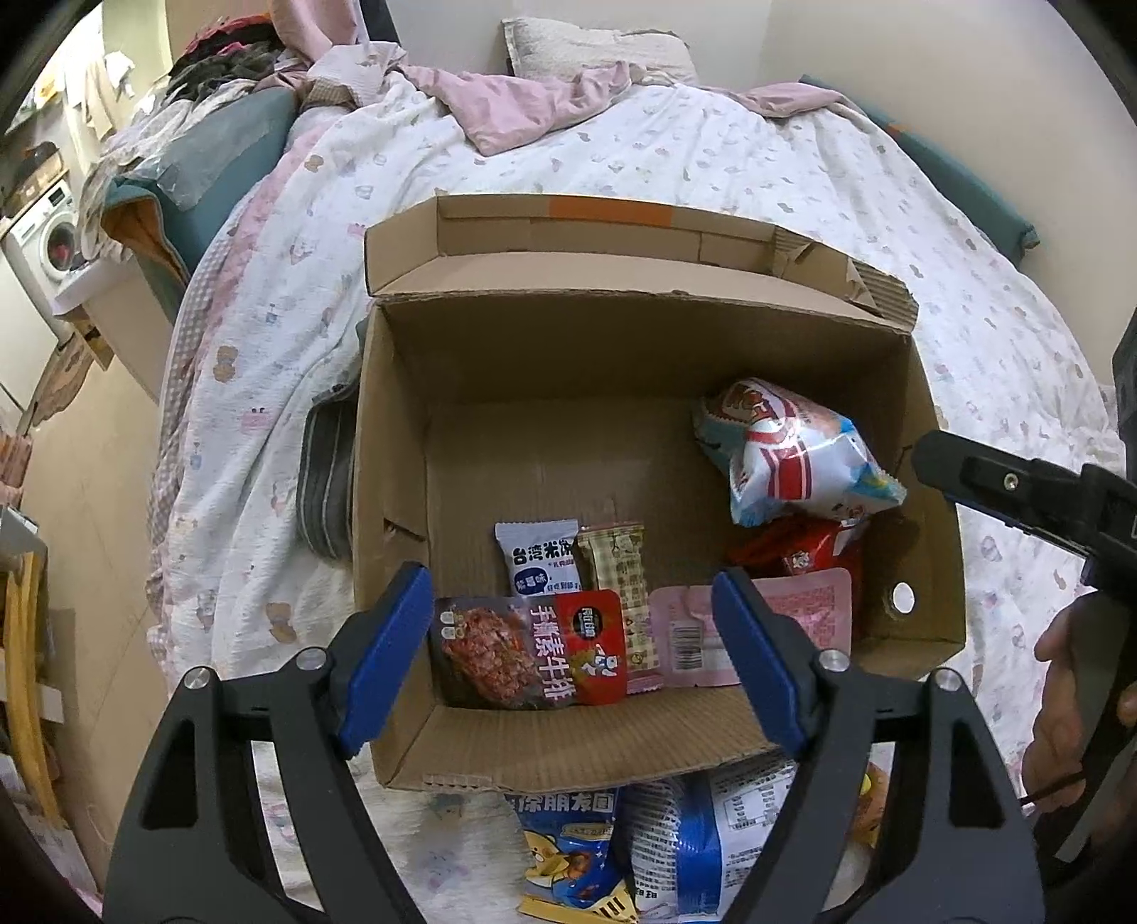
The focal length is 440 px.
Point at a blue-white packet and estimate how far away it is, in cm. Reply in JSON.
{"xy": [541, 559], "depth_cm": 21.9}
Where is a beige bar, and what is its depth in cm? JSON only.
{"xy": [615, 569], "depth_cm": 22.5}
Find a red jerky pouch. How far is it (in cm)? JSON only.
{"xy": [530, 654], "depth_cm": 19.8}
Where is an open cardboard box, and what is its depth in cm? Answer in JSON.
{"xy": [626, 285], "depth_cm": 17.4}
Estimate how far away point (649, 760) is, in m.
0.131
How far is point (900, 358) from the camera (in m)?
0.199
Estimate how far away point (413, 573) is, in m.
0.107
